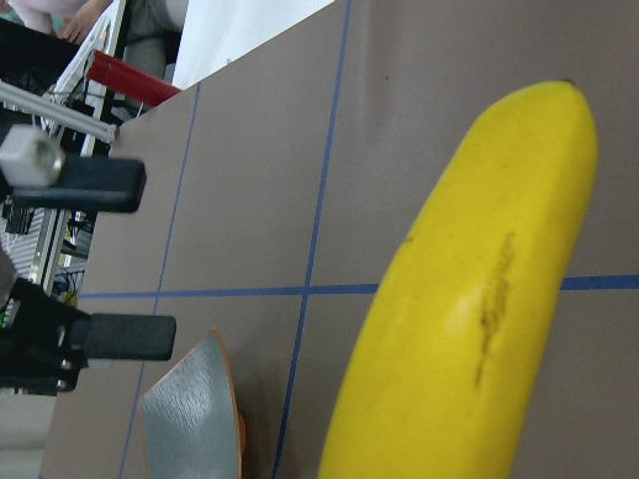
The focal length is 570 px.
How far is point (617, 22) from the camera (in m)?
0.454
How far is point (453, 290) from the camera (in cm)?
12.2
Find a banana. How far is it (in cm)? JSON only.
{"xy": [424, 429], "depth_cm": 11.4}
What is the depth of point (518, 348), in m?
0.121
